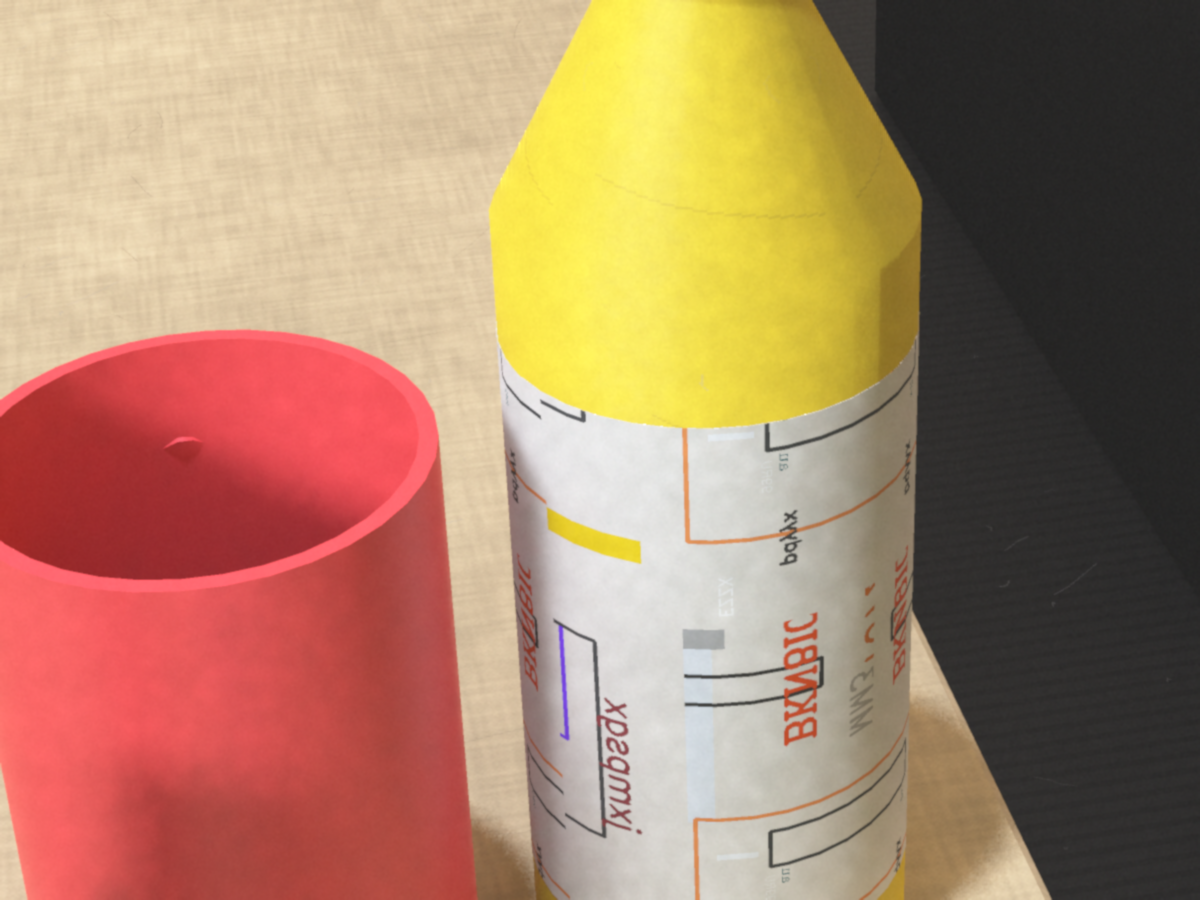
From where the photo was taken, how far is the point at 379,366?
44.3 centimetres

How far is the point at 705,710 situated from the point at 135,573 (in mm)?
103

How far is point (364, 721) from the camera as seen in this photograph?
0.42 metres

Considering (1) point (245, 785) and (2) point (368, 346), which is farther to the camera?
(2) point (368, 346)

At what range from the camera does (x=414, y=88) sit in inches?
31.66

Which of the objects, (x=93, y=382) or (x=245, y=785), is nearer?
(x=245, y=785)

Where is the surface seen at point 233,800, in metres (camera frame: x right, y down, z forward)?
(-0.055, 0.052, 0.412)

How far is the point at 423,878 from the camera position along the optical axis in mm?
442

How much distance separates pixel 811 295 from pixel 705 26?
42mm

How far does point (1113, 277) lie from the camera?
1.78 m

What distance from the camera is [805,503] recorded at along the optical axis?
42.2cm

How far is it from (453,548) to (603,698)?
0.16m

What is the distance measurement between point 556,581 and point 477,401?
0.712 feet

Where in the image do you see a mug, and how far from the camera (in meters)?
(242, 673), 0.401 meters

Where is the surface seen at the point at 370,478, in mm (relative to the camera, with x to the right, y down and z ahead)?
(-38, 5, 456)

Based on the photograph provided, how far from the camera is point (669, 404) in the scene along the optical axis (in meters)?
0.41

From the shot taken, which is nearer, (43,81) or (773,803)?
(773,803)

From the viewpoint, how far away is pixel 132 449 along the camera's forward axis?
18.06 inches
